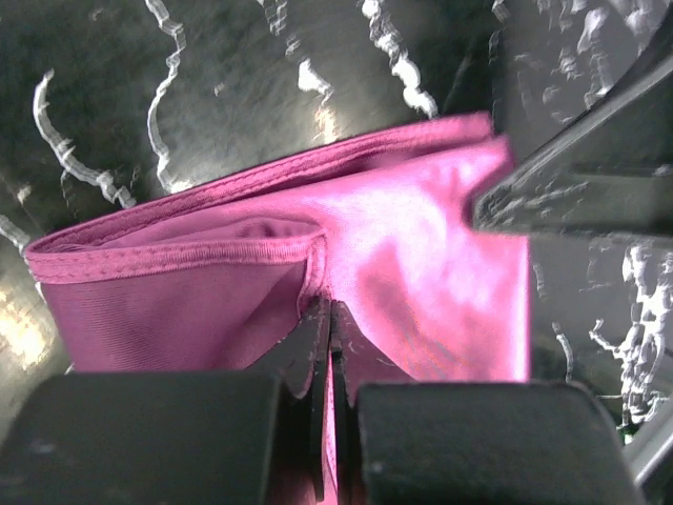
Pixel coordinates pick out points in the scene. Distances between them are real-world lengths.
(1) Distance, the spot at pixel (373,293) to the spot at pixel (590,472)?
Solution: Estimated: 0.126 m.
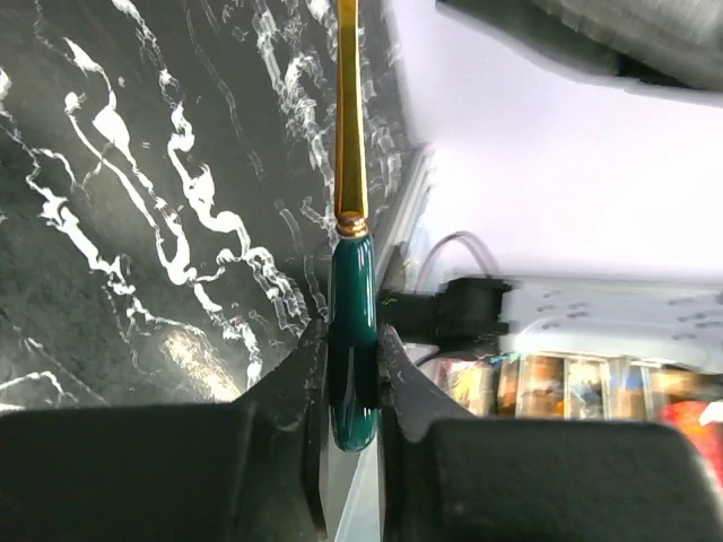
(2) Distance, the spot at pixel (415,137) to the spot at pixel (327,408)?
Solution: Estimated: 0.586 m.
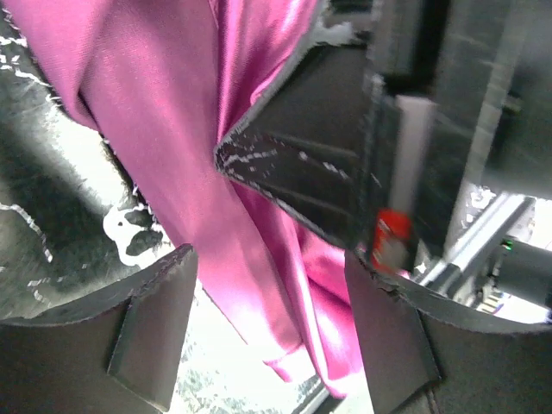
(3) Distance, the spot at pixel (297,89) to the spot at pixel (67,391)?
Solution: Estimated: 0.091 m.
